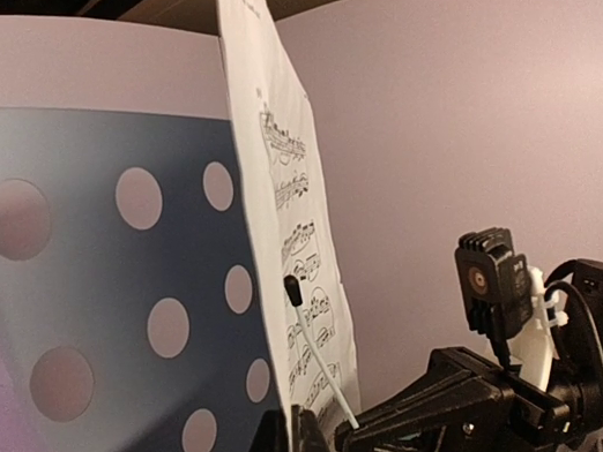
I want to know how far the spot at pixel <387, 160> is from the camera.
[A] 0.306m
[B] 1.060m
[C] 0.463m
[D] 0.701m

[D] 0.701m

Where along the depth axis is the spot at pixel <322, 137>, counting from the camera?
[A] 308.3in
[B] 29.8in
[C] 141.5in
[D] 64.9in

[B] 29.8in

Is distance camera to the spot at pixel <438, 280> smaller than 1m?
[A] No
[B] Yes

[B] Yes

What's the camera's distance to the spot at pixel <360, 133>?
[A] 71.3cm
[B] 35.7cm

[A] 71.3cm

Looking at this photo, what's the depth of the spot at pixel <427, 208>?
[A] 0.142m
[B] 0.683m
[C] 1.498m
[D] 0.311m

[B] 0.683m

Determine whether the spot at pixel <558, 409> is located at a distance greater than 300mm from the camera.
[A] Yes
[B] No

[B] No

